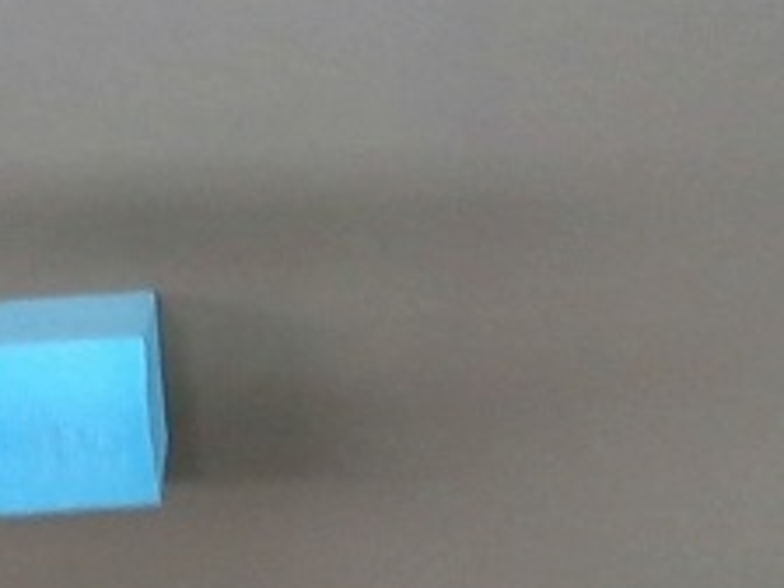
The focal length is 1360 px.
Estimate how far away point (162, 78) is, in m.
0.485
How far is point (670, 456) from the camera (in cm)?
51.9
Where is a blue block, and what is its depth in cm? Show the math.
Pixel: (68, 369)
Opposite edges: (59, 300), (74, 509)
Size in the image = sqrt((74 - 59)^2 + (509 - 300)^2) = 210 px
Actual size: about 7.3 cm
Distance = focal length * actual size / size in the image = 1360 * 7.3 / 210 = 47.3 cm
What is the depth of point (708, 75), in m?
0.484
